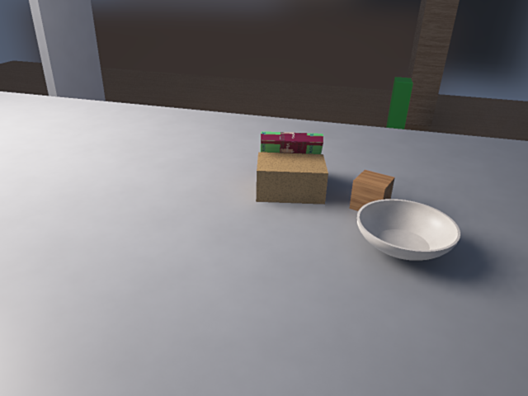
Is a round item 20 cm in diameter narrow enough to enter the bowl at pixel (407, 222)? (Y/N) N
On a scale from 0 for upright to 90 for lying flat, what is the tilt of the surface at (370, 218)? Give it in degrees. 41
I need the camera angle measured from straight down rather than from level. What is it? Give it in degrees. 62
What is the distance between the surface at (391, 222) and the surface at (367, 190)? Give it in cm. 5
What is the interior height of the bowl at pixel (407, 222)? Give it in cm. 3
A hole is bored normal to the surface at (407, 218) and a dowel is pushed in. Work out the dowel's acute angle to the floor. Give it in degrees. 47
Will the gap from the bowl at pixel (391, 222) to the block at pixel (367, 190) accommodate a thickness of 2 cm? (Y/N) N
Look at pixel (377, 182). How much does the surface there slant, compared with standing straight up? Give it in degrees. 88
